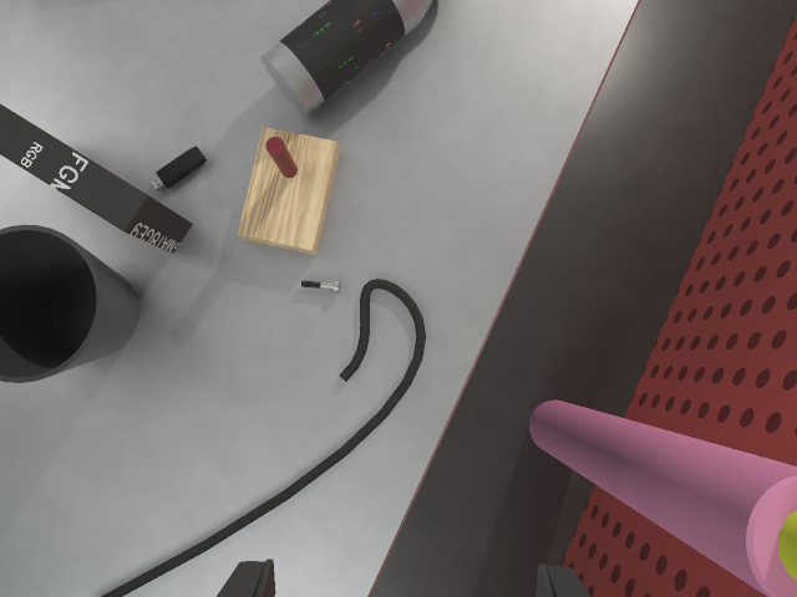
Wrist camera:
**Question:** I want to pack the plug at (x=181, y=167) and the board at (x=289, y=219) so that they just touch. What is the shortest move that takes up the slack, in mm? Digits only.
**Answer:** 37

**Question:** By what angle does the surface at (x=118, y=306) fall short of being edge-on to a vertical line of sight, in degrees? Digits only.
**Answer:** 9

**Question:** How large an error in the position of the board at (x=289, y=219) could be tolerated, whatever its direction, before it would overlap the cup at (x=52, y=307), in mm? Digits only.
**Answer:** 79

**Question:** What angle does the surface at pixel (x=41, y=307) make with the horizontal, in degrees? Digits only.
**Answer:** 80

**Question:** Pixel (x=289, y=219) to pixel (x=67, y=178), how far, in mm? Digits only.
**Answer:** 132

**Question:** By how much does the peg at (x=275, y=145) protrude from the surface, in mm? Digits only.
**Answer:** 48

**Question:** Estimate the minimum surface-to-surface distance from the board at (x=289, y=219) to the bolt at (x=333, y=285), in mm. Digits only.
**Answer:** 18

